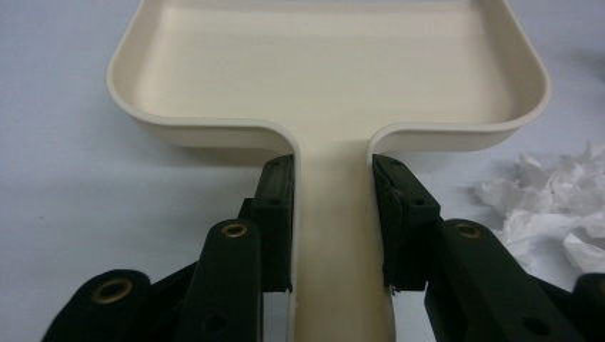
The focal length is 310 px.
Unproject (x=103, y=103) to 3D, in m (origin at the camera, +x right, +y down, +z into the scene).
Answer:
(-0.113, -0.039, 0.175)

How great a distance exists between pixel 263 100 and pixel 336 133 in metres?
0.037

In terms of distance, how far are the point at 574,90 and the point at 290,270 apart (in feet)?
0.953

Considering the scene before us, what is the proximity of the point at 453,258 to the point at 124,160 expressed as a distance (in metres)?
0.157

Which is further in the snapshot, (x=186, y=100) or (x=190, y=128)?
(x=186, y=100)

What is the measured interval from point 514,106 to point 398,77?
0.162 feet

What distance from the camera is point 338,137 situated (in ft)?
0.419

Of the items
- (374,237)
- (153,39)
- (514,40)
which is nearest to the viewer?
(374,237)

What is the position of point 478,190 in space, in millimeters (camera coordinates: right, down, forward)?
(99, 11, 174)

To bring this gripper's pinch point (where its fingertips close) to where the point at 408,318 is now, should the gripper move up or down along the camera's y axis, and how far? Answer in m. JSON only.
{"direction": "down", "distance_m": 0.057}

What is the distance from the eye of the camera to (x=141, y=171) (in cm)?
15.7

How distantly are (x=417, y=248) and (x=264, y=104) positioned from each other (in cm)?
9.2

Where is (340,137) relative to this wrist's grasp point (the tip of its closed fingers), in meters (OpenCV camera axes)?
(0.006, -0.021, 0.014)

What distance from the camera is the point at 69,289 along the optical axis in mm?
125

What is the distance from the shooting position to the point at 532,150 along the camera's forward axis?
20.3cm

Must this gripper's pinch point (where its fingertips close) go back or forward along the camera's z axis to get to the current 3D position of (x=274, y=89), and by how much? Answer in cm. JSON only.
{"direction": "forward", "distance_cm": 2.9}

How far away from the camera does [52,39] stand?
0.637ft

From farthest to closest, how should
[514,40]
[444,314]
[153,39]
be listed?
[153,39] > [514,40] > [444,314]

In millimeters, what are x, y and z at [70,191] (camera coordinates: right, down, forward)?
(-110, 10, 146)

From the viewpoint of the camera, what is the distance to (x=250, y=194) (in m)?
0.156

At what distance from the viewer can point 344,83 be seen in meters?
0.145

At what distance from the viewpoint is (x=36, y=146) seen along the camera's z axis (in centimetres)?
15.6

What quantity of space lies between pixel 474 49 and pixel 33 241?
0.222 metres

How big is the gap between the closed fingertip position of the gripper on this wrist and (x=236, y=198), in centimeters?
6.0

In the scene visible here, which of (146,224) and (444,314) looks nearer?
(444,314)

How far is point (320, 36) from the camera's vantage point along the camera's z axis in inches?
6.15
